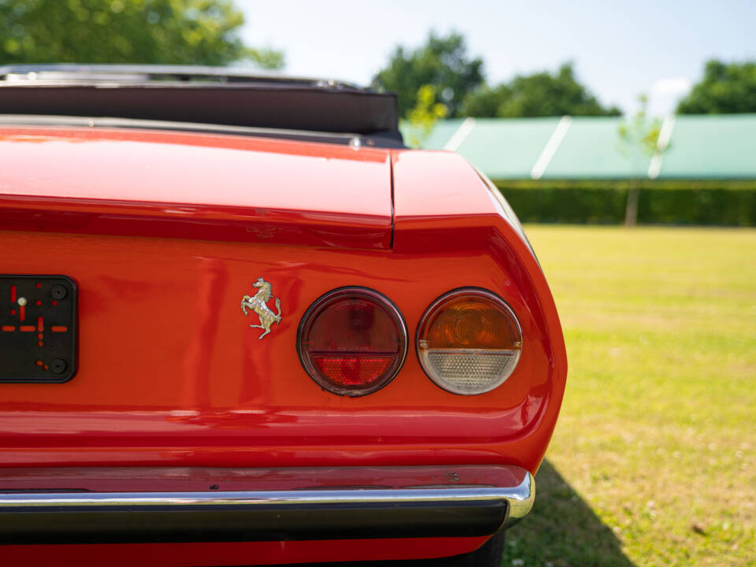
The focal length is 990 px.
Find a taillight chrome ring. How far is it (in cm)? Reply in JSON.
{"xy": [352, 341], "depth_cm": 104.0}
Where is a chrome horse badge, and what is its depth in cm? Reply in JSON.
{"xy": [262, 306], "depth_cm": 103.4}
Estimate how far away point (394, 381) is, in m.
1.048
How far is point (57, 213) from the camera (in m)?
0.984
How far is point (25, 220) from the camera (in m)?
0.983
